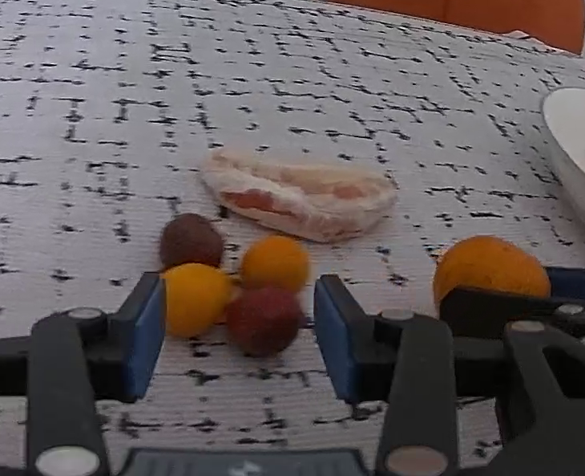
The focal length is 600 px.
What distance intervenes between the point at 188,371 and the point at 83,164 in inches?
4.12

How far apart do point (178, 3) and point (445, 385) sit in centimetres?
40.3

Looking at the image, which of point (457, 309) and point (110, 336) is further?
point (457, 309)

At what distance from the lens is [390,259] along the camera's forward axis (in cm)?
24.8

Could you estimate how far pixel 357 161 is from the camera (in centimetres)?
29.3

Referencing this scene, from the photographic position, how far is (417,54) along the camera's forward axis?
0.434 m

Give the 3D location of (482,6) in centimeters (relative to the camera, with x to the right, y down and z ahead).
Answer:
(29.2, -33.5, 81.5)

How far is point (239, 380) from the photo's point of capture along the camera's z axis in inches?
7.25

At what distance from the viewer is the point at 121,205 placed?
0.225 m

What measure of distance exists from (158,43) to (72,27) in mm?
57

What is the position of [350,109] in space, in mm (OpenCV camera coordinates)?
(34, -72, 334)

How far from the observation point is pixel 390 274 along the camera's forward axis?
0.241 metres

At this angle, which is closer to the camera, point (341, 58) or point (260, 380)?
point (260, 380)

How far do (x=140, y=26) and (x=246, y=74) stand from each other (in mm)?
89

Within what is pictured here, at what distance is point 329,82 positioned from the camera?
358mm

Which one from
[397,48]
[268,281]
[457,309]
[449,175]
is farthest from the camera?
[397,48]

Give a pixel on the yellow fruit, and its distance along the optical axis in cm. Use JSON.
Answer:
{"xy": [198, 298], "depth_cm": 18.3}

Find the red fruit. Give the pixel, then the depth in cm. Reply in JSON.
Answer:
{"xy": [264, 319], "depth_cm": 18.3}

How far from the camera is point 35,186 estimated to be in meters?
0.218

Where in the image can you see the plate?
(578, 157)
